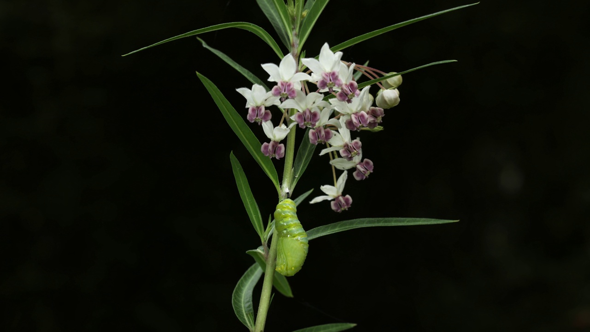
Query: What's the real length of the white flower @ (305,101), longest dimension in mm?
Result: 16 millimetres
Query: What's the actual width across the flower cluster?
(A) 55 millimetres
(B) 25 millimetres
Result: (A) 55 millimetres
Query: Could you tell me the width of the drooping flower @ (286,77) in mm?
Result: 14 millimetres
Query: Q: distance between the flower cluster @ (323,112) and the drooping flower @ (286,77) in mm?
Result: 19 millimetres
